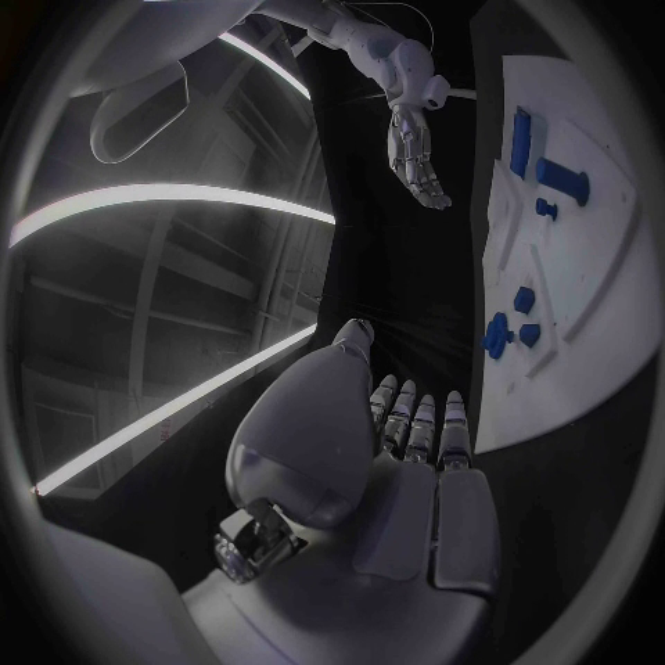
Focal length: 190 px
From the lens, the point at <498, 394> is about 18cm away.
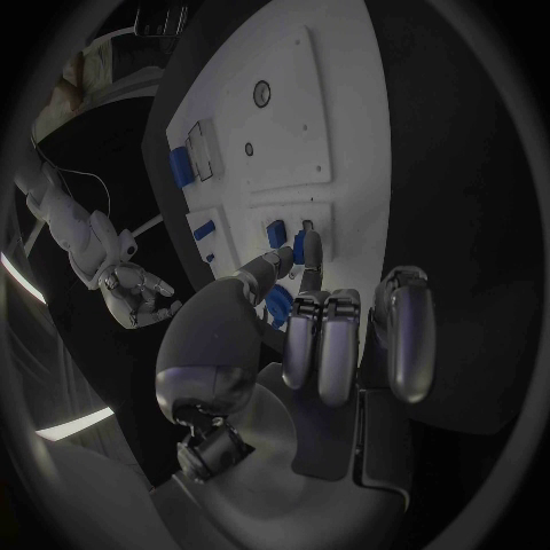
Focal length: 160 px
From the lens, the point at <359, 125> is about 9cm away.
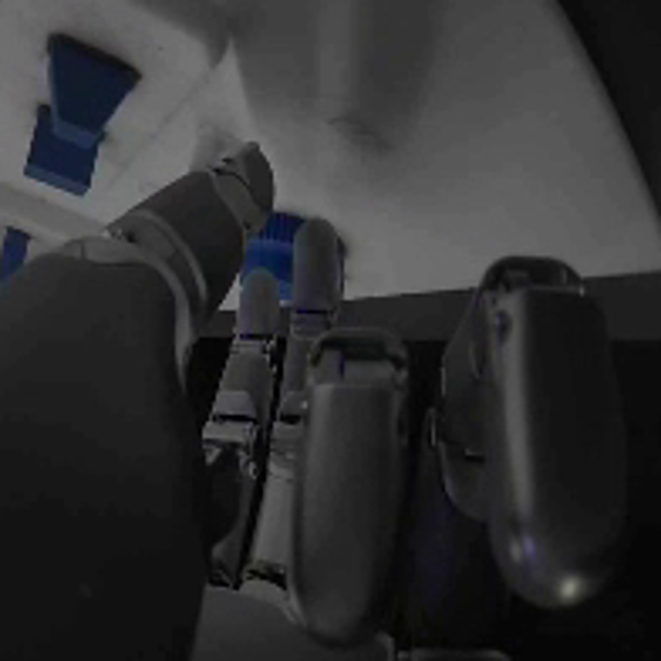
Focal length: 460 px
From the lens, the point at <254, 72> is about 11cm away.
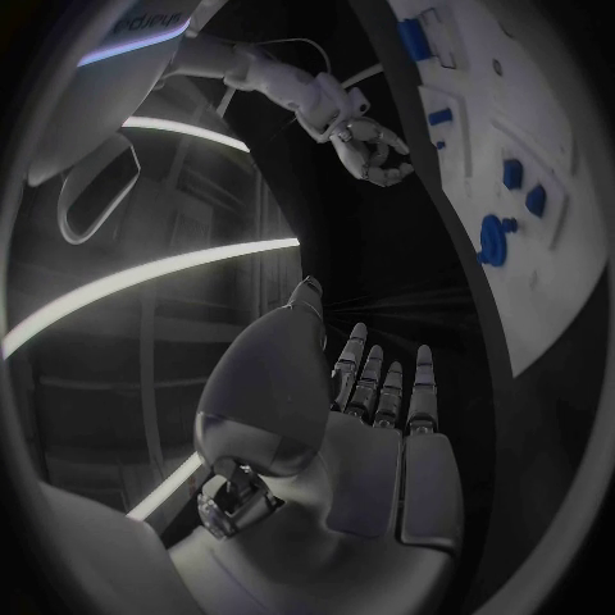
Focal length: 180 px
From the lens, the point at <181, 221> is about 191cm away.
